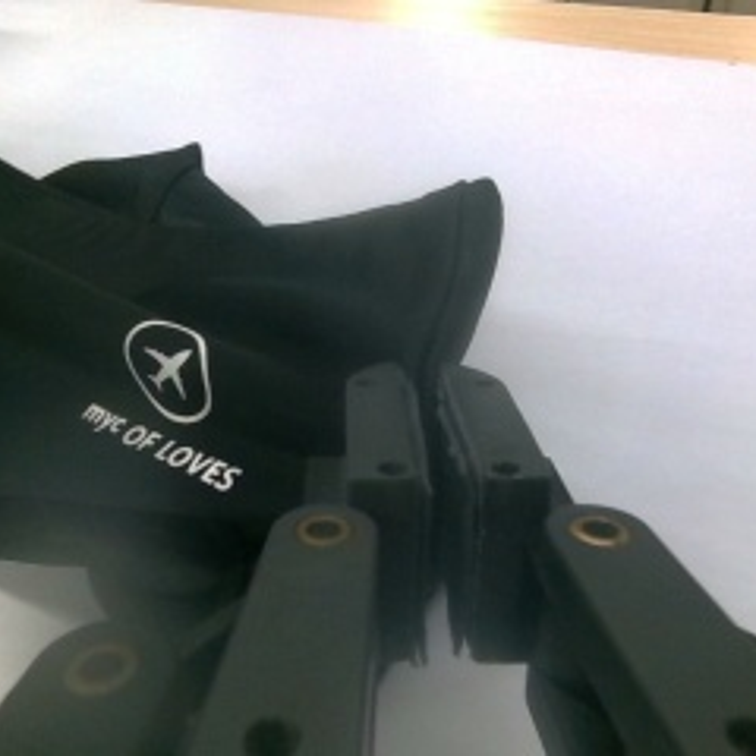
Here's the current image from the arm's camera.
Input: What is the distance between the camera and the white logo seen at (165,348) (meters)?
Output: 0.162 m
Input: For a two-finger grasp, how wide is the white logo seen at (165,348) (meters)?
Output: 0.018 m
